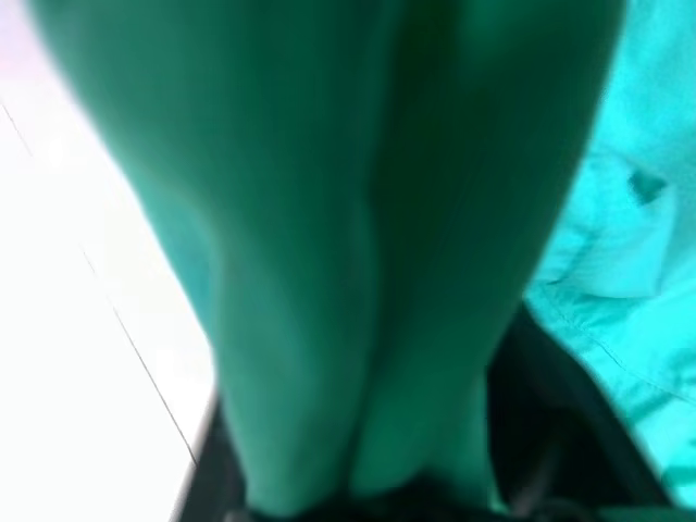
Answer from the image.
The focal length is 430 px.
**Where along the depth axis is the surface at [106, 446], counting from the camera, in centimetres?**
Estimated at 28.3 cm.

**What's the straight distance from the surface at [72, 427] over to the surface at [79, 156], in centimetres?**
Around 19.2 cm.

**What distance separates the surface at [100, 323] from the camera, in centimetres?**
About 29.3 cm from the camera.

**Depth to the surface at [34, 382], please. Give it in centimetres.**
That's 30.8 cm.

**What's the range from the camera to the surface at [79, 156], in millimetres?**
313 mm or so.

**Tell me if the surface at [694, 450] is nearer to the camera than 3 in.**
No.

